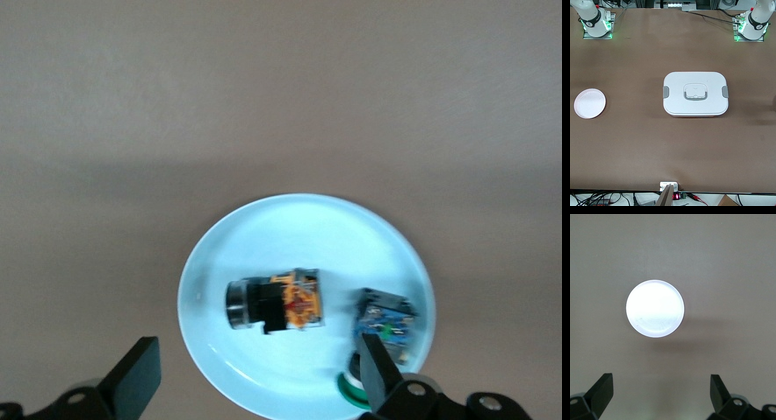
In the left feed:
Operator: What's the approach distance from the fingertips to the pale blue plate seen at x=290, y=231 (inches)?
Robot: 3.5 inches
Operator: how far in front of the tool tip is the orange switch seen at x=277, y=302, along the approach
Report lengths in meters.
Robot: 0.068 meters
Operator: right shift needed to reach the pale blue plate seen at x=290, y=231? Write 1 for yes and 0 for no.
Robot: 1
